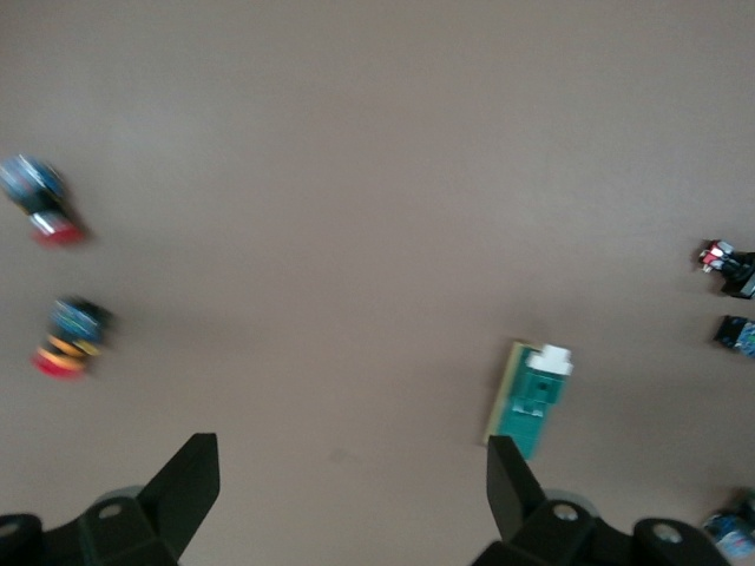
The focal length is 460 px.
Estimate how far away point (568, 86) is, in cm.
45.9
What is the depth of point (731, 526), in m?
0.532
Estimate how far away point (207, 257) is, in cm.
46.6
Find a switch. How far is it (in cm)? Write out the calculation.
Location: (530, 397)
Endpoints: (498, 383), (551, 406)
Size in pixels = √((551 − 498)² + (406 − 383)²) = 58 px
Physical size ≈ 5.8 cm
Depth = focal length × physical size / size in pixels = 460 × 5.8 / 58 = 46.0 cm
